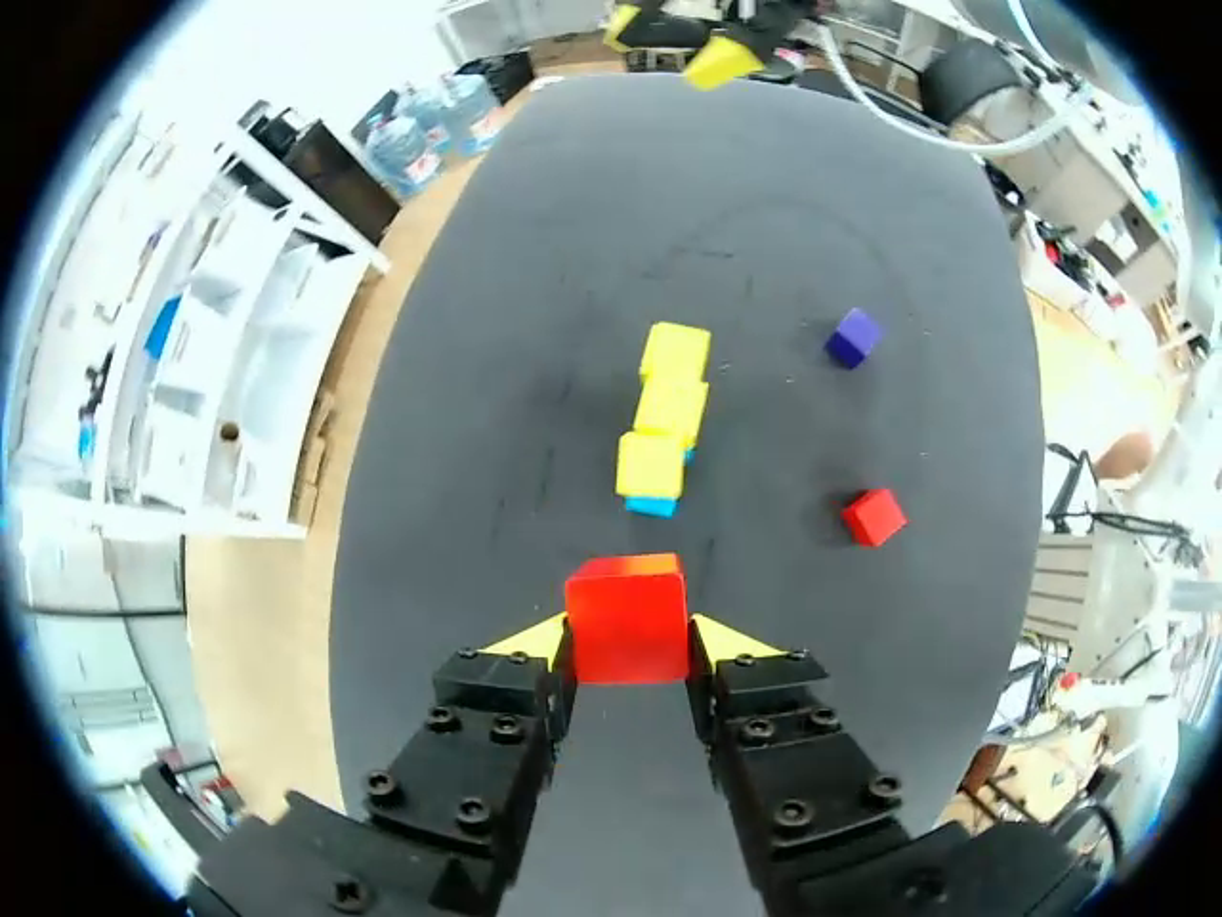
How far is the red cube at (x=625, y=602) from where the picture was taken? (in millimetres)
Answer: 99mm or so.
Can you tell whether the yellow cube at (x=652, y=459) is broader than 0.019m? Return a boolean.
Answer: True
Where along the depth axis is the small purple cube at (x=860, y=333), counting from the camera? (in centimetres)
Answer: Somewhere near 25.1cm.
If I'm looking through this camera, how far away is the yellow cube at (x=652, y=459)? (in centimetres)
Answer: Looks like 20.1cm.
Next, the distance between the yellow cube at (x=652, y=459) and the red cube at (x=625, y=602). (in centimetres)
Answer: approx 11.0cm
